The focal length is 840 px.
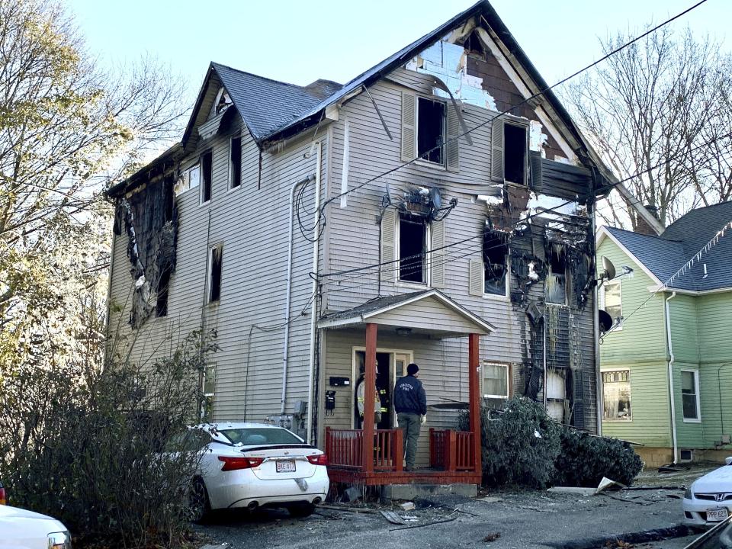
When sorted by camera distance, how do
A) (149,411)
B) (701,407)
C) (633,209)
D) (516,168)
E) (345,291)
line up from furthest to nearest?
1. (633,209)
2. (701,407)
3. (516,168)
4. (345,291)
5. (149,411)

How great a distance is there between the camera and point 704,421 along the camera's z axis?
83.9 ft

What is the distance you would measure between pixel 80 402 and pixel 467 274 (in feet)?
31.9

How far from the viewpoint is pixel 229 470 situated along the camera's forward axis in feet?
36.4

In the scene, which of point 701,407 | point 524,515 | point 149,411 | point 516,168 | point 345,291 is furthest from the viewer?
point 701,407

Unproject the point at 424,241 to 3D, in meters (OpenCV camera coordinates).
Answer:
(1.22, -0.69, 17.59)

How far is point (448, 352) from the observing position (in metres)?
17.3

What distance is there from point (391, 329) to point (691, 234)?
57.1 feet

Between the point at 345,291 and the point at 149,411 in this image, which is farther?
the point at 345,291

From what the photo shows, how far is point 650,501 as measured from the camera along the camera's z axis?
14.0 m

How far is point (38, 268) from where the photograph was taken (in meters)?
20.5

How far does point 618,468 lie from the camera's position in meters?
16.6

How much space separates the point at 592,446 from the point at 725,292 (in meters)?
11.1

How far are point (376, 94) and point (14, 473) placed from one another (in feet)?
34.5

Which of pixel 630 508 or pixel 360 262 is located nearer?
pixel 630 508

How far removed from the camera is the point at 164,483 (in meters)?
9.71

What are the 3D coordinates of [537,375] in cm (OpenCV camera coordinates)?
(382, 224, 1873)

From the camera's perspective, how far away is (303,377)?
52.1 ft

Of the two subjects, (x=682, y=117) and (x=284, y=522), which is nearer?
(x=284, y=522)

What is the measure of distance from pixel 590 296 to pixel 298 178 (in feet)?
25.6

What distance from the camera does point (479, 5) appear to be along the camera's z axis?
18.6m

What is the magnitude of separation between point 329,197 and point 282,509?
6.08 meters

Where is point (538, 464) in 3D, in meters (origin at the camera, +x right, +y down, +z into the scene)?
(3.19, 3.51, 15.58)
